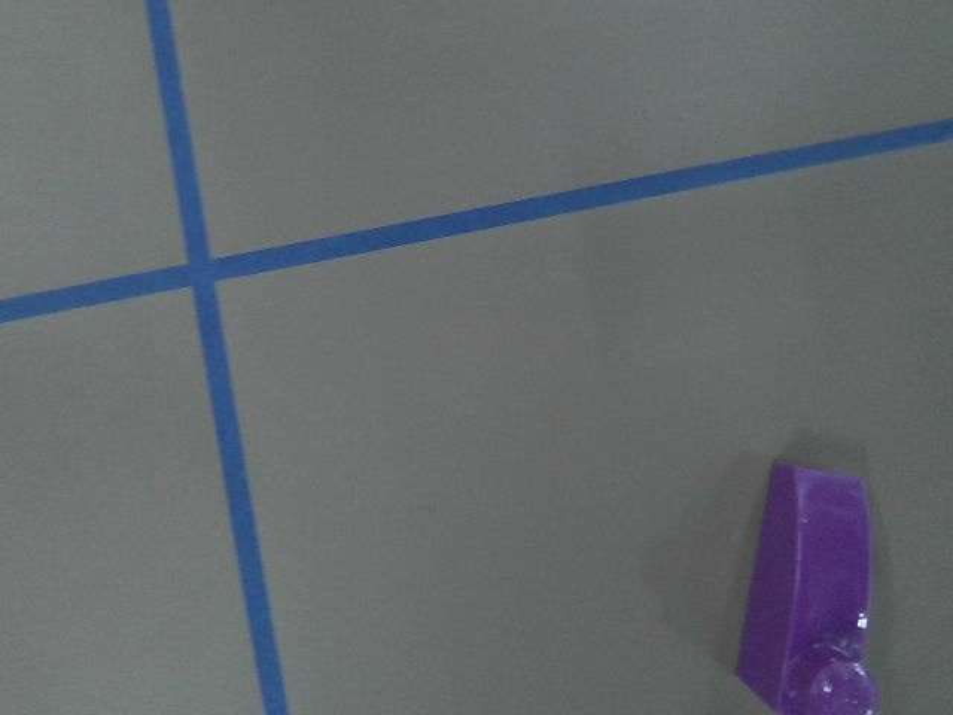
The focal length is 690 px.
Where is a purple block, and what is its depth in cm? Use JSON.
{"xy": [809, 602], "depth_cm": 27.5}
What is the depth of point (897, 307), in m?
0.317
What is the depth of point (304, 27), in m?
0.309
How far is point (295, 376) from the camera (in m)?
0.301
